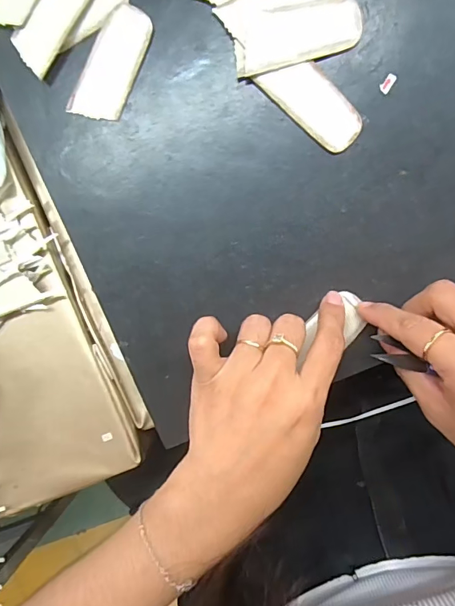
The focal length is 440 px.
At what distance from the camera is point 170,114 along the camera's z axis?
284 mm

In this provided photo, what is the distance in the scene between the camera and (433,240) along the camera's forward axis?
0.905 feet

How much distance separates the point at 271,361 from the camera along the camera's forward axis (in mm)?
244

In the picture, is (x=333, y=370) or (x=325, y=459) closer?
(x=333, y=370)

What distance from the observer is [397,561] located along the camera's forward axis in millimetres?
306

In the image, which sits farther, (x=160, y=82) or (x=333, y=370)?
(x=160, y=82)

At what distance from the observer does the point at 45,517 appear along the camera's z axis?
92.8cm

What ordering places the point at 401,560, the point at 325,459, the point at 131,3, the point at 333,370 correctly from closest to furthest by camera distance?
1. the point at 333,370
2. the point at 131,3
3. the point at 401,560
4. the point at 325,459

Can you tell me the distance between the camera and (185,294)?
0.974ft

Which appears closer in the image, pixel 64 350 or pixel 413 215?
pixel 413 215

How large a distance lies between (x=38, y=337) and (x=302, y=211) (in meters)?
0.208

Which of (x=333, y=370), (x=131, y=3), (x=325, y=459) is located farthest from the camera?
(x=325, y=459)

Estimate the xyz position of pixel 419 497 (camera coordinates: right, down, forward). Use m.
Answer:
(0.150, 0.152, 0.335)

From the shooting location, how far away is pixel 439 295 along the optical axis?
0.238m

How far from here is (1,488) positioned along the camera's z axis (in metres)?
0.337

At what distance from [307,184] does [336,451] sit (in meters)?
0.220

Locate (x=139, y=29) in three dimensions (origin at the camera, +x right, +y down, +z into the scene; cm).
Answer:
(-5.4, -16.9, 27.6)

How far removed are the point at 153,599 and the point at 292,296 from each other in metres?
0.194

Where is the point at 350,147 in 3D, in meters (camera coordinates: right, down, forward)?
(0.077, -0.097, 0.275)

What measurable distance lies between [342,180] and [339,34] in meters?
0.084

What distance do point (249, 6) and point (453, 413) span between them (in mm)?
262

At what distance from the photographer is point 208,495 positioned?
232 millimetres

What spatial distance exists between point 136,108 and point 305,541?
0.329 meters
